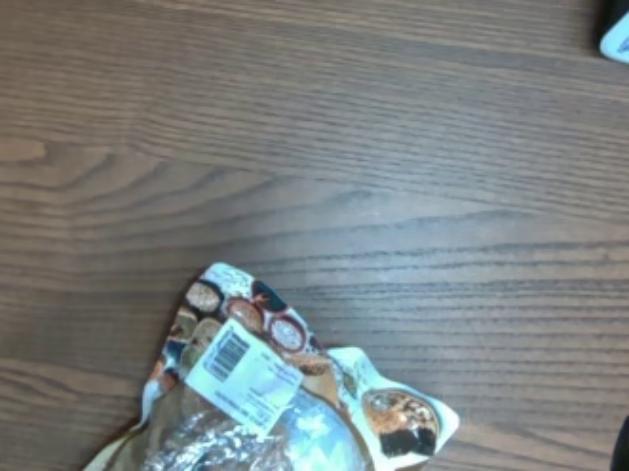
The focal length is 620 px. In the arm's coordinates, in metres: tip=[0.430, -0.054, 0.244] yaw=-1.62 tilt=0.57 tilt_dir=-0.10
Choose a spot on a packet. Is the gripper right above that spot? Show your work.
Packet: pixel (278, 445)
Spot straight below the gripper: (262, 344)
Gap right in the picture ≈ 0.008 m
Gap up in the picture ≈ -0.050 m
Picture right, in the arm's axes = (cos(yaw), sin(yaw)) = (cos(-1.62), sin(-1.62)) = (-0.049, -0.999)
Picture up, in the arm's axes = (-sin(yaw), cos(yaw)) = (0.999, -0.049)
Move = gap right · picture right + gap up · picture up = 0.008 · (-0.049, -0.999) + (-0.050) · (0.999, -0.049) = (-0.050, -0.006) m
New position = tip + move = (0.430, -0.054) + (-0.050, -0.006) = (0.380, -0.060) m
Distance to move = √((-0.050)² + (-0.006)²) = 0.050 m
Lined up (within 0.02 m)? 0.050 ≥ 0.02, so no
